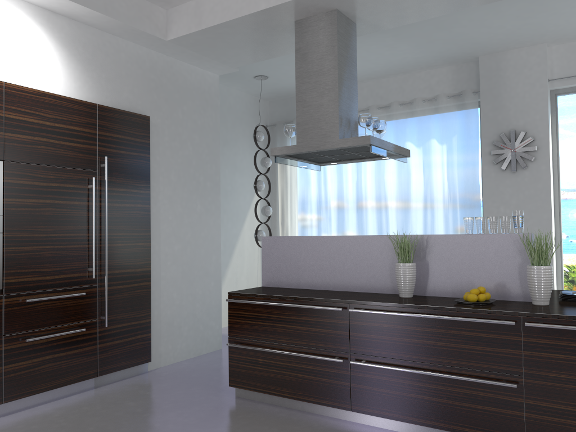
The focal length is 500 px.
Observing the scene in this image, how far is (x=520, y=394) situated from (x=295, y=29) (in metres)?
3.34

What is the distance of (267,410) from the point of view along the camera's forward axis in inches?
147

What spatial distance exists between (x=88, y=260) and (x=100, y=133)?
3.72ft

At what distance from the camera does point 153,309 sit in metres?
4.96

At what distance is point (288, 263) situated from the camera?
4.31m

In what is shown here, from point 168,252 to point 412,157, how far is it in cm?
355

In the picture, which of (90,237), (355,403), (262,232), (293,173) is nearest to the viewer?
(355,403)

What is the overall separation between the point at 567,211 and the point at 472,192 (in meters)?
1.08

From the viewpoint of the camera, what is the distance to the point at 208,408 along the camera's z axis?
150 inches

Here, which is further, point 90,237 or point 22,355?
point 90,237

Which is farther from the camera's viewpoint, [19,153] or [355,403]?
[19,153]

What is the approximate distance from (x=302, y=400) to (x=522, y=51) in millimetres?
4855

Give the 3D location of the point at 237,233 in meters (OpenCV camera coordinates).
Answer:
(-0.75, 0.26, 7.44)

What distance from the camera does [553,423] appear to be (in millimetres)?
2756

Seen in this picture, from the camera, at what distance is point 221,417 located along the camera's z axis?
3609 millimetres

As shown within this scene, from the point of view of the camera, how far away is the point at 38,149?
396cm

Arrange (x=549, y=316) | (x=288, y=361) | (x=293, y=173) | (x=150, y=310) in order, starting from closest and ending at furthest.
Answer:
(x=549, y=316)
(x=288, y=361)
(x=150, y=310)
(x=293, y=173)

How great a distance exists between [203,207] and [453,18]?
3.30 meters

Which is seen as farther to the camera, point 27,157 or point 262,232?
point 262,232

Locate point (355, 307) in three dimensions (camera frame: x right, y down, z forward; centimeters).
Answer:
(46, 63, 344)

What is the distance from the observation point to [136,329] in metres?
4.70

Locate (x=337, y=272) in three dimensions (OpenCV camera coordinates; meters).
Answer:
(0.40, 0.46, 4.05)

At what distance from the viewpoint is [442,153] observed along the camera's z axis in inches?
256
